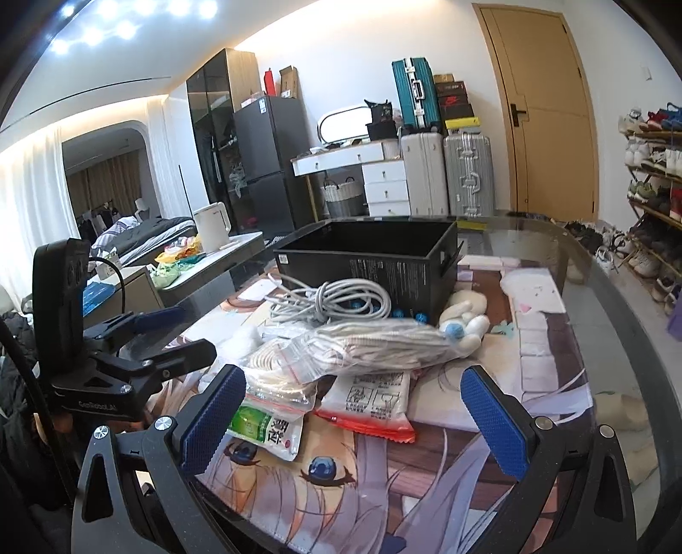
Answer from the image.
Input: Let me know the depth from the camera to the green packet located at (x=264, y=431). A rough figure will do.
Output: I'd estimate 15 centimeters.
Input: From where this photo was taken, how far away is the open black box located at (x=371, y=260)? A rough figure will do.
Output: Roughly 22 centimeters.
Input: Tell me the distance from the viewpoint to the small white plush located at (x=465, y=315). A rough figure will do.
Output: Maybe 19 centimeters.
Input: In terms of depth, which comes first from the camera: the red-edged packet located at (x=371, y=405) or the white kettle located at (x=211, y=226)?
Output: The red-edged packet is closer.
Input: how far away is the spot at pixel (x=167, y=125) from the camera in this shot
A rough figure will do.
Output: About 237 centimeters.
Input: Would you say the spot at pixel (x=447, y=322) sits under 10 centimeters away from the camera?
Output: no
